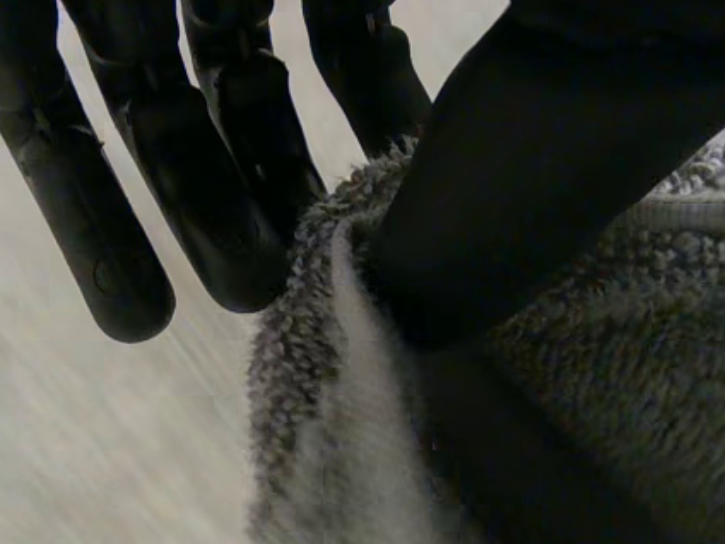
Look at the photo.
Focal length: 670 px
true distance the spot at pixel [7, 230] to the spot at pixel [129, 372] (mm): 160
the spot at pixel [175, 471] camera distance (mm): 568
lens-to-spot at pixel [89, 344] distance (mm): 566
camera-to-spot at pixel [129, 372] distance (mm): 573
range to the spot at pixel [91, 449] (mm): 546
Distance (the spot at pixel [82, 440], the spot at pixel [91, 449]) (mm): 10
